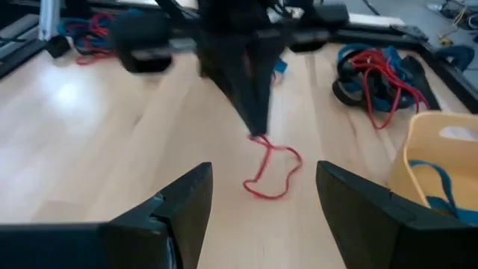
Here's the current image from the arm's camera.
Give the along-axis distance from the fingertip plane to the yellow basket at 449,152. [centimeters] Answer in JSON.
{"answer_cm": 14}
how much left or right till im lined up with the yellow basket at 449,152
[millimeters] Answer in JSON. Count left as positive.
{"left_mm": -212}
